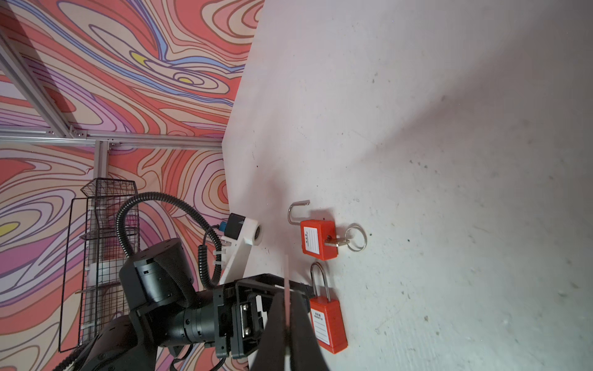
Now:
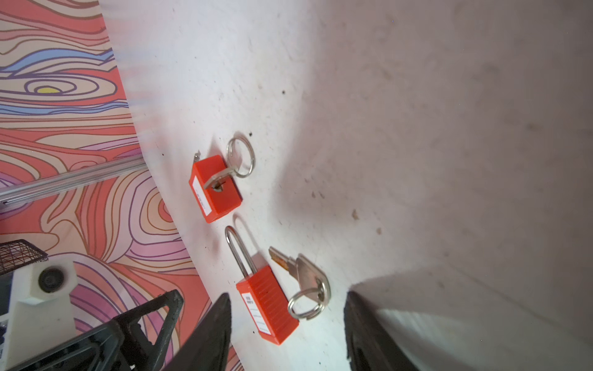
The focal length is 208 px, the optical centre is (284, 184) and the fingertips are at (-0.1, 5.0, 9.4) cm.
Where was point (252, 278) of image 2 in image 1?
[328, 305]
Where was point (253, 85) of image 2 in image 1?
[388, 219]
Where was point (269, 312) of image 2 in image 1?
[333, 331]
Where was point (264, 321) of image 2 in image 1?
[328, 335]
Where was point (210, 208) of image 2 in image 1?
[318, 251]
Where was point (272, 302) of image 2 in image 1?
[336, 326]
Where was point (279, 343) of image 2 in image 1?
[334, 353]
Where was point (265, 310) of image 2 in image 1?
[331, 329]
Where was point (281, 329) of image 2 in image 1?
[337, 345]
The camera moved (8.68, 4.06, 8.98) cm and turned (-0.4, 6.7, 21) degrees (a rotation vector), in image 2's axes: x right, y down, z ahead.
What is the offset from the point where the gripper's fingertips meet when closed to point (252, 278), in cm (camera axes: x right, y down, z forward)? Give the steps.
Same point in image 1: (328, 305)
Lens distortion: small
With the camera's turn undone = (328, 305) rotated by (0.4, -6.7, -21) degrees = (342, 281)
Disparity in x = 342 − 252 = 90 px
Pixels from centre = 342 − 284 = 58 px
Depth = (focal length × move right − pixels from centre × move ahead) / disparity = (208 × 8.68 − 58 × 8.98) / 90 = (1805.44 − 520.84) / 90 = 1284.6 / 90 = 14.3 cm
Right of the camera ≈ -2.2 cm
Down from the camera ≈ 6.0 cm
From the fingertips = (right, down, depth) − fingertips = (-2.2, 6.0, 14.3) − (-0.1, 5.0, 9.4) = (-2.1, 1.0, 4.9) cm
If I closed now, would that point be between the fingertips? no
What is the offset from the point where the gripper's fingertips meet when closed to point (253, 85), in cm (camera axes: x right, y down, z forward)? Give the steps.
Same point in image 1: (388, 219)
Lens distortion: small
With the camera's turn undone = (388, 219) rotated by (0.4, -6.7, -21) degrees = (365, 183)
Disparity in x = 365 − 253 = 112 px
Pixels from centre = 365 − 284 = 81 px
Depth = (focal length × move right − pixels from centre × move ahead) / disparity = (208 × 8.68 − 81 × 8.98) / 112 = (1805.44 − 727.38) / 112 = 1078.06 / 112 = 9.6 cm
Right of the camera ≈ -1.4 cm
Down from the camera ≈ -4.3 cm
From the fingertips = (right, down, depth) − fingertips = (-1.4, -4.3, 9.6) − (-0.1, 5.0, 9.4) = (-1.3, -9.3, 0.2) cm
If I closed now, would that point be between the fingertips? no
